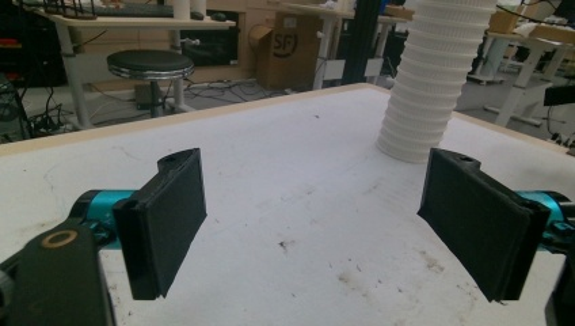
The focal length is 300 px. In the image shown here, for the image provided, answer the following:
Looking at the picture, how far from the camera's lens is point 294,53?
8.601ft

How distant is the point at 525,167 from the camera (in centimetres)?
40.2

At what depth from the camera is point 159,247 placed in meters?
0.07

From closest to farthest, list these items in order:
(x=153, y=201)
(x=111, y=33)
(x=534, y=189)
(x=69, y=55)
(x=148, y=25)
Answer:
(x=153, y=201), (x=534, y=189), (x=148, y=25), (x=69, y=55), (x=111, y=33)

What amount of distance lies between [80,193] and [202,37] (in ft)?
8.32

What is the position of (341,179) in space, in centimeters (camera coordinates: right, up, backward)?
(5.8, -1.8, -31.8)

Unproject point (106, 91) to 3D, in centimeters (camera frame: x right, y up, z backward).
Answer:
(-133.8, 52.7, -215.9)

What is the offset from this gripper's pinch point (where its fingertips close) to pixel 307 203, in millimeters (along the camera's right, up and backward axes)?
(9, -30, -163)

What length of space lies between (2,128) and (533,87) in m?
3.56

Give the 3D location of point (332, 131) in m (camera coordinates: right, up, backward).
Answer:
(0.066, 0.047, -0.432)

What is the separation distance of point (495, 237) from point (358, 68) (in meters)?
1.44

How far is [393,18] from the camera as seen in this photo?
2329 mm

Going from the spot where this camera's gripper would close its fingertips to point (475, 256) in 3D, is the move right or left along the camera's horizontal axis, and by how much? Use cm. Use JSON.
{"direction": "right", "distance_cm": 4.1}

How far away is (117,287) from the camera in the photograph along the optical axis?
18.0 centimetres

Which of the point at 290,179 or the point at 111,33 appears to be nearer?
the point at 290,179

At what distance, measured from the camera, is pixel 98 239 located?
0.07m

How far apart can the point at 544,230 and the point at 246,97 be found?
2.47m

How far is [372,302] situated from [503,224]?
144 millimetres

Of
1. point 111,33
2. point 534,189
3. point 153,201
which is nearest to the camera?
point 153,201

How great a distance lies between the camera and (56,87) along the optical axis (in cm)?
203.5

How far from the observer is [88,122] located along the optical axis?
156.9 centimetres

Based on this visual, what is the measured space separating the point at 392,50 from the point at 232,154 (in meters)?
3.85

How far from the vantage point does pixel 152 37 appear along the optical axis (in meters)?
2.10

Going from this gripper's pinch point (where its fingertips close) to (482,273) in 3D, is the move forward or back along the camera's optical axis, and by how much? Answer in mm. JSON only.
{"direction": "back", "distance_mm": 37}

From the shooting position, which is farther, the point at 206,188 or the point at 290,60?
the point at 290,60

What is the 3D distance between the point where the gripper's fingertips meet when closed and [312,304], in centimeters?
10.9

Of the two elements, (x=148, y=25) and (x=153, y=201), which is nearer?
(x=153, y=201)
